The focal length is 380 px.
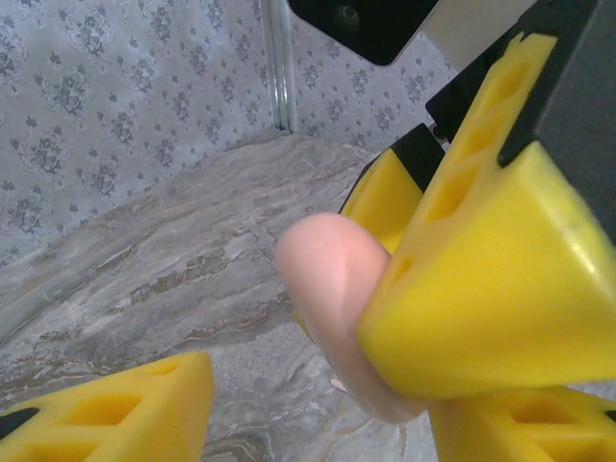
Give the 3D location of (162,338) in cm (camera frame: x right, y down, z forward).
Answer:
(-14.8, 10.5, 36.8)

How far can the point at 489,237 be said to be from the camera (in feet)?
0.156

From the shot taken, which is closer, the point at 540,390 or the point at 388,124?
the point at 540,390

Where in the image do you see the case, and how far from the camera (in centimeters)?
[327, 279], 6.9 centimeters

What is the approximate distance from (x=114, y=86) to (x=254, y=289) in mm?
386

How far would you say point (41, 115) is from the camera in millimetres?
488

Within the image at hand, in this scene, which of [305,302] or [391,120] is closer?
[305,302]

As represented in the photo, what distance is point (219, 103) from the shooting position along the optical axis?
0.731m

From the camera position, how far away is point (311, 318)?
0.073 metres

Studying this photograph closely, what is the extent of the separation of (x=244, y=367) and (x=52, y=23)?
1.593 feet

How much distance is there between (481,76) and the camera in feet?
0.344

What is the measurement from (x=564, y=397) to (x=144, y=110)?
0.665 m

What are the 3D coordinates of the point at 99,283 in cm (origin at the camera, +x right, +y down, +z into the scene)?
(-24.9, 6.1, 43.9)

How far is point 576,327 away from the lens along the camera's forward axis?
4.6 centimetres

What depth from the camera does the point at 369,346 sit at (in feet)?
0.199

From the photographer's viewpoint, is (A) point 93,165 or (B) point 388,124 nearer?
(A) point 93,165

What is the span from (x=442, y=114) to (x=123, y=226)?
1.699ft

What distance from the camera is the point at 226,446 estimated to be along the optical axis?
0.283 metres
